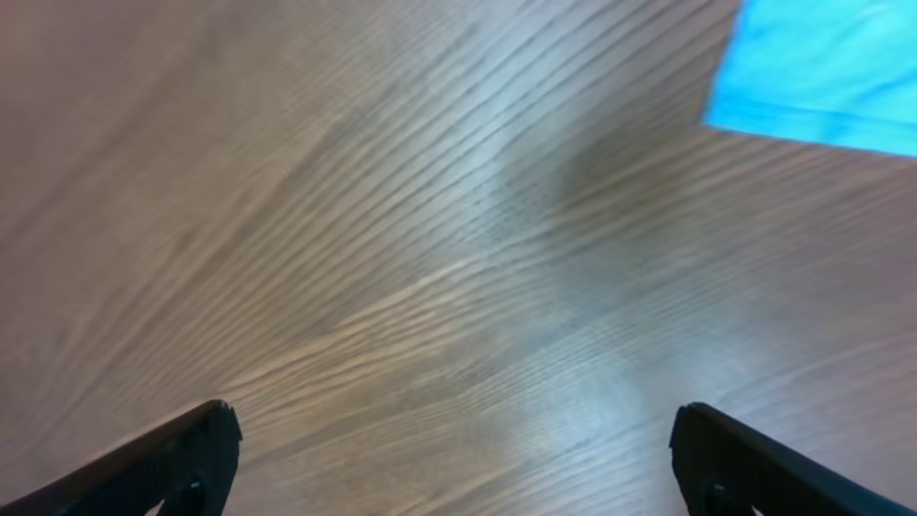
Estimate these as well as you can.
Relative to the end effector, the cloth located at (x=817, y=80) falls on the right.
Depth-wise, along the approach, the cloth lies in front of the fingers by 0.190 m.
To bring the jaws onto the cloth vertically in the wrist view, the gripper should travel 0.054 m up.
